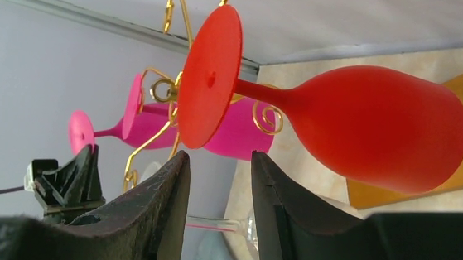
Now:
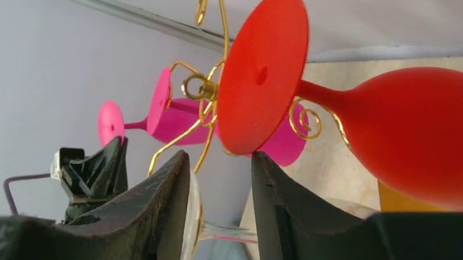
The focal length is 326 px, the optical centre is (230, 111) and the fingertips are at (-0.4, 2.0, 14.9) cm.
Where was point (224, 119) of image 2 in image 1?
[183, 121]
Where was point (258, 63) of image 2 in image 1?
[209, 69]
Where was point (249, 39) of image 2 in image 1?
[201, 48]
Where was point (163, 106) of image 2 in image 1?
[136, 111]
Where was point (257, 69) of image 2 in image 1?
[207, 74]
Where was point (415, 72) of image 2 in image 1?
[348, 70]
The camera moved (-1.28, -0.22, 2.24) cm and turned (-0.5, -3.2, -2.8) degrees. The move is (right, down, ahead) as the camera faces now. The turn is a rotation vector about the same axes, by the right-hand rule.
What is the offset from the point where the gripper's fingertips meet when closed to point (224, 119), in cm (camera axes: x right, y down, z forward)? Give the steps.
Match in image 1: (183, 121)
Lens distortion: small
With the camera's turn undone = (183, 121) rotated by (0.5, 3.2, 2.8) degrees = (201, 116)
Shift in x = 201 − 224 = -23 px
Pixels from centre = 201 − 230 = -29 px
Depth = (focal length × move right − pixels from centre × move ahead) / shift = (326 × (-1.28) − (-29) × 2.24) / (-23) = (-417.28 − (-64.96)) / (-23) = -352.32 / (-23) = 15.3 cm
Right of the camera = (x − centre x) × depth / focal length = (224 − 230) × 15.3 / 326 = -0.3 cm
Down from the camera = (y − centre y) × depth / focal length = (119 − 111) × 15.3 / 326 = 0.4 cm
From the fingertips = (right, down, depth) − fingertips = (-0.3, 0.4, 15.3) − (-0.4, 2.0, 14.9) = (0.1, -1.6, 0.4) cm
Between the fingers? maybe
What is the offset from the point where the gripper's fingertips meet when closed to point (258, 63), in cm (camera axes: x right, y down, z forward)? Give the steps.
Match in image 1: (209, 69)
Lens distortion: small
With the camera's turn undone = (209, 69) rotated by (0.5, 3.2, 2.8) degrees = (229, 66)
Shift in x = 229 − 258 = -29 px
Pixels from centre = 229 − 230 = -1 px
Depth = (focal length × move right − pixels from centre × move ahead) / shift = (326 × (-1.28) − (-1) × 2.24) / (-29) = (-417.28 − (-2.24)) / (-29) = -415.04 / (-29) = 14.3 cm
Right of the camera = (x − centre x) × depth / focal length = (258 − 230) × 14.3 / 326 = 1.2 cm
Down from the camera = (y − centre y) × depth / focal length = (63 − 111) × 14.3 / 326 = -2.1 cm
From the fingertips = (right, down, depth) − fingertips = (1.2, -2.1, 14.3) − (-0.4, 2.0, 14.9) = (1.6, -4.1, -0.6) cm
Between the fingers? no
